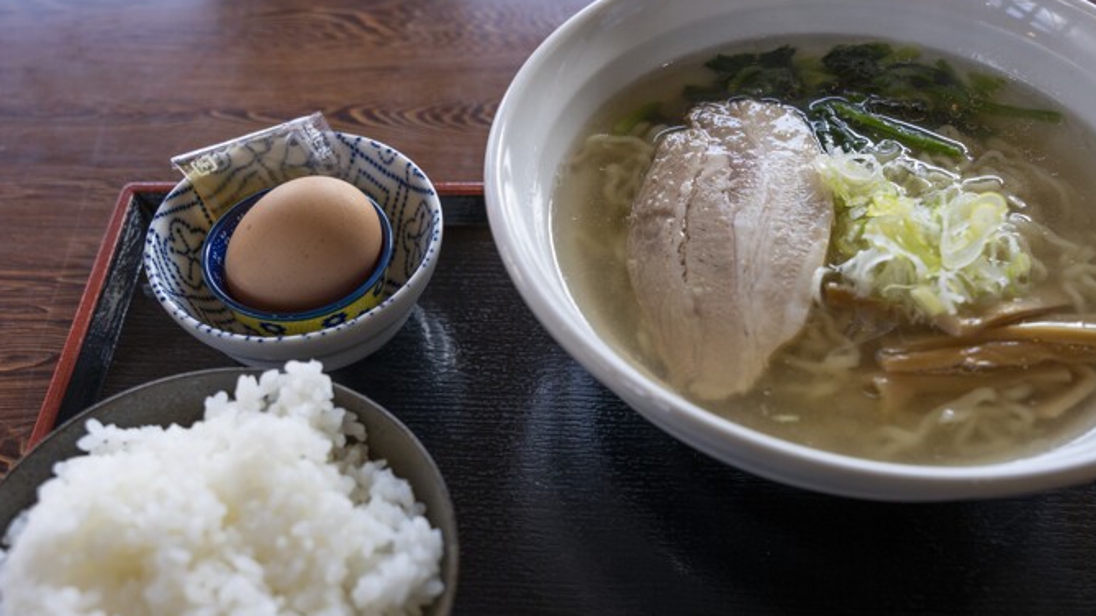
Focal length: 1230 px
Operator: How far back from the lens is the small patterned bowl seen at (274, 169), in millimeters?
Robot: 426
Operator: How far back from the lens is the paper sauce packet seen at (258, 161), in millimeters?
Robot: 423
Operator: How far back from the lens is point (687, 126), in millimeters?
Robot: 434
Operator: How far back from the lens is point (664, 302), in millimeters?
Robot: 384
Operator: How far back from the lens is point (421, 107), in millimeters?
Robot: 520
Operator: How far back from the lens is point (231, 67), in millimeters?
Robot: 547
